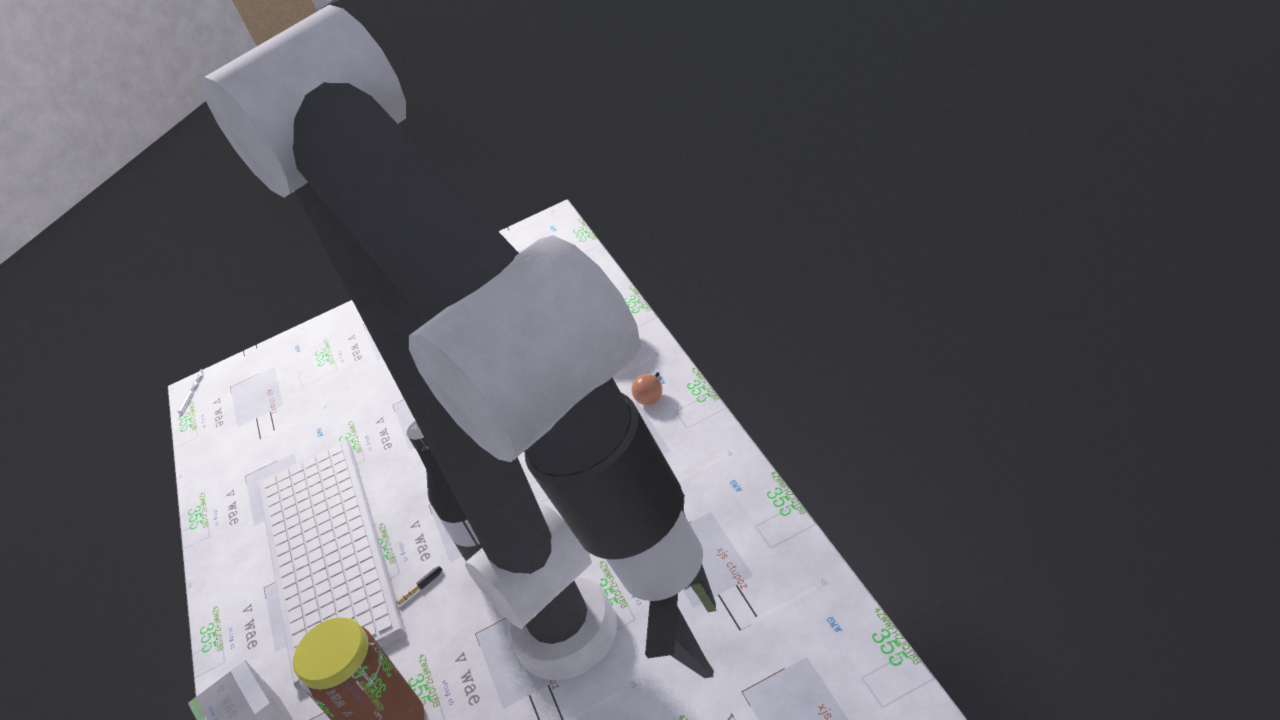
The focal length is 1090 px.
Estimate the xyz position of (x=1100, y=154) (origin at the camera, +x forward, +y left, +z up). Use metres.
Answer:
(2.959, -1.252, 0.559)

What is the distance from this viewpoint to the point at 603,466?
607mm

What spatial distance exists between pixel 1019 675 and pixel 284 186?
1.687 metres

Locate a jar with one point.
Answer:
(352, 674)

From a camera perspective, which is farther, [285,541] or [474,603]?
[285,541]

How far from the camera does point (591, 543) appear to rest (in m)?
0.652

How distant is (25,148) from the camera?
4.300 meters

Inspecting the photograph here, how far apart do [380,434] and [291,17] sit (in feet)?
10.532

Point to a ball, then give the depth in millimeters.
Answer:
[646, 389], 1358 millimeters

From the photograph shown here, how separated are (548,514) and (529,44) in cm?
372.7

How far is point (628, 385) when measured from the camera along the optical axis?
56.03 inches

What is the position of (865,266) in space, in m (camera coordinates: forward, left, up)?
(2.876, -0.596, 0.247)

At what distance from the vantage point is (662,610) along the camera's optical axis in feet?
2.278

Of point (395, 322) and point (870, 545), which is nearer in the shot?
point (395, 322)

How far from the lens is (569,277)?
0.564m

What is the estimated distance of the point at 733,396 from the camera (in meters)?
2.649

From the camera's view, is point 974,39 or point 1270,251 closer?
point 1270,251

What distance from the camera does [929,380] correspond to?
2.517 metres

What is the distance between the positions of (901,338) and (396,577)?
167.0cm
